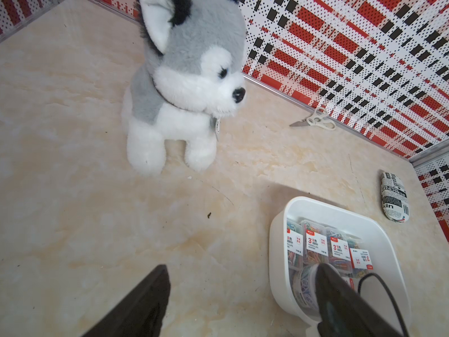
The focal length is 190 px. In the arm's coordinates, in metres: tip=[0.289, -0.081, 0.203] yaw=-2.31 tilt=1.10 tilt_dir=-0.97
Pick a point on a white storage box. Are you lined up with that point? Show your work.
White storage box: pixel (303, 207)
Going straight down, the gripper lands at: (177, 289)
Gap right in the image ≈ 0.178 m
Gap up in the image ≈ 0.112 m
Image right, in the arm's axes = (cos(yaw), sin(yaw)) = (cos(-2.31), sin(-2.31)) = (-0.674, -0.739)
Image up, in the arm's axes = (-sin(yaw), cos(yaw)) = (0.739, -0.674)
Move = gap right × image right + gap up × image up = 0.178 × (-0.674, -0.739) + 0.112 × (0.739, -0.674) = (-0.037, -0.207) m
Goal = tip + move = (0.289, -0.081) + (-0.037, -0.207) = (0.252, -0.288) m
Distance to move = √((-0.037)² + (-0.207)²) = 0.210 m
Lined up (within 0.02 m)? 0.210 ≥ 0.02, so no
